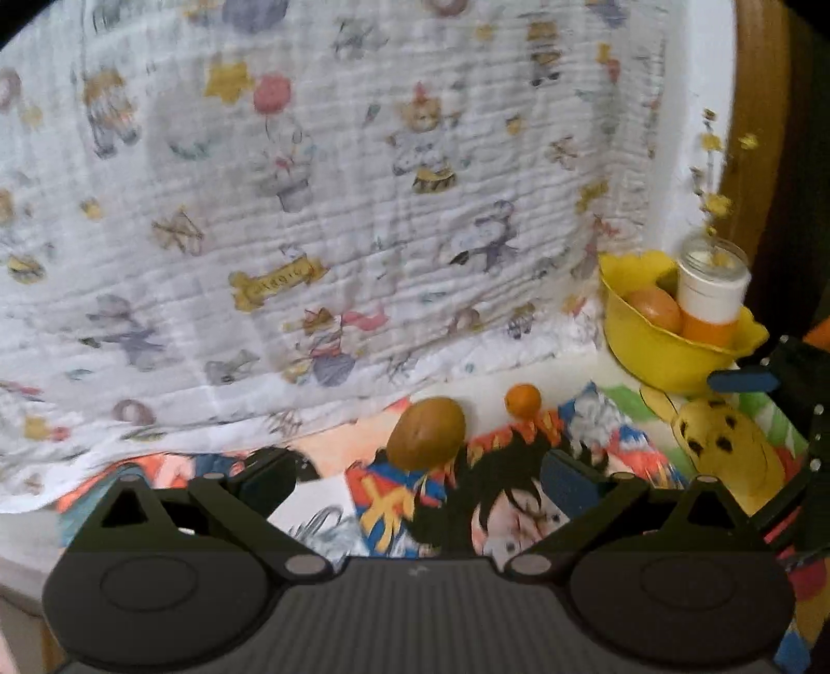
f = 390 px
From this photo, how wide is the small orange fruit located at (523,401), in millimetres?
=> I'd put it at 35 millimetres.
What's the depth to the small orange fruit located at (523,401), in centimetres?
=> Close to 34.5 centimetres.
